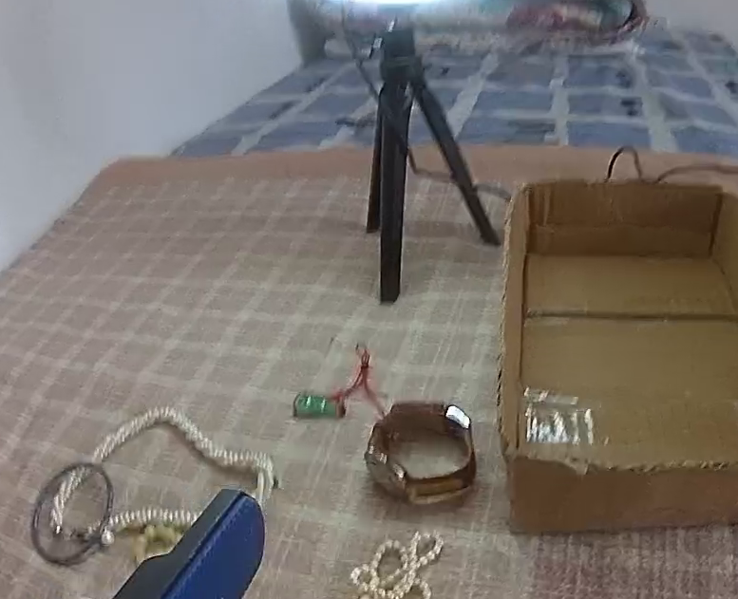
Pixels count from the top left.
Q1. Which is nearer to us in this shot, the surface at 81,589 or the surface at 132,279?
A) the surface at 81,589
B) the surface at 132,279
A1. A) the surface at 81,589

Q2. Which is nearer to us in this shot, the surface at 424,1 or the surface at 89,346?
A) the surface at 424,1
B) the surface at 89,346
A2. A) the surface at 424,1

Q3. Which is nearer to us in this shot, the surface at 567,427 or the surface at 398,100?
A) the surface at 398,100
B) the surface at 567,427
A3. B) the surface at 567,427

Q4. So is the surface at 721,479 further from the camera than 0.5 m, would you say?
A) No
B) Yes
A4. A) No

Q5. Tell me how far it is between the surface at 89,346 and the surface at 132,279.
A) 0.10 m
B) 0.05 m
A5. A) 0.10 m

